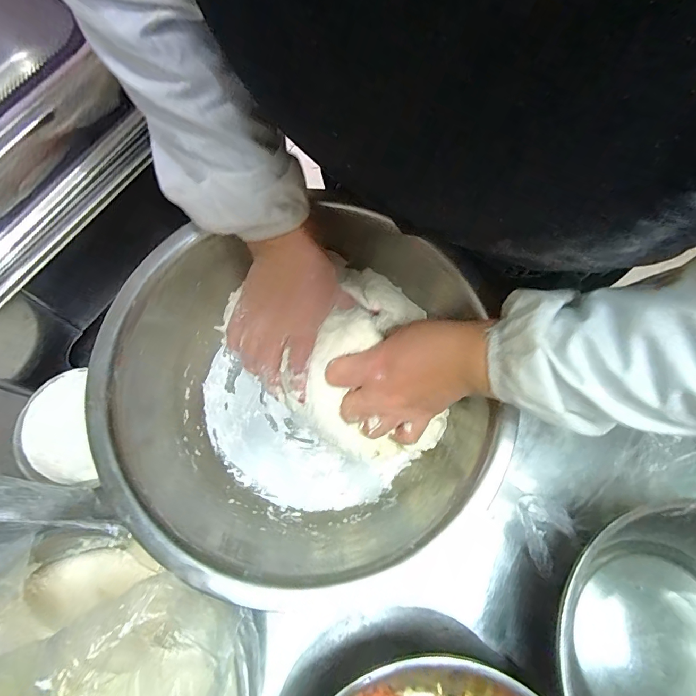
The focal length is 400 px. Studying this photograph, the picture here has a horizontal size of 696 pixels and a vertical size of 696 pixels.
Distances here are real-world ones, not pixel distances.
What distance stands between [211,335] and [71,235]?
159 millimetres

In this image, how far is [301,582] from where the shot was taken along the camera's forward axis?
29.5 cm

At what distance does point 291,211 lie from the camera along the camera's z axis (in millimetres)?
321

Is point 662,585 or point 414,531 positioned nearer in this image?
point 414,531

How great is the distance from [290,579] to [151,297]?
272 millimetres

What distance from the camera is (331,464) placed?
1.389 ft

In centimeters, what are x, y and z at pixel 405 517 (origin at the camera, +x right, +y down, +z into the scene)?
(5.1, 15.0, 35.3)

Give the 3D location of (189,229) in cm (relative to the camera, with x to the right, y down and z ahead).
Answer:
(-15.0, -11.3, 37.8)

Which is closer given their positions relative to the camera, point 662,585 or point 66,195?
point 66,195

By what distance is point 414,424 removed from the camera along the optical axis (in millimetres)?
349

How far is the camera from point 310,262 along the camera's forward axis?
1.121 feet

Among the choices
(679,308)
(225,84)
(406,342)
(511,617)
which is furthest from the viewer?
(511,617)

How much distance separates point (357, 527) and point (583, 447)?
26.1 centimetres

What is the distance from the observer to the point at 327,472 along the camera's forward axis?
42.1cm

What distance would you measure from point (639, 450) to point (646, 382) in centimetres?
27.4

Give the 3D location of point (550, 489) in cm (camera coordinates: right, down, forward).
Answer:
(21.0, 14.7, 41.5)

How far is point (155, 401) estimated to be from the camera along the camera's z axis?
384mm

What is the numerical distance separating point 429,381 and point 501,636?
264 mm

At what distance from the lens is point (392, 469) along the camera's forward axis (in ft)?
1.385

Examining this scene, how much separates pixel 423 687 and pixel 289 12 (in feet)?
1.889

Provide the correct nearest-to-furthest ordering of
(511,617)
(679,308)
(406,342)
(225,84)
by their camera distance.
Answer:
(679,308), (225,84), (406,342), (511,617)

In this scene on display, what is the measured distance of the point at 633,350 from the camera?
0.712 feet

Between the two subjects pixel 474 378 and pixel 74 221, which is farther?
pixel 74 221
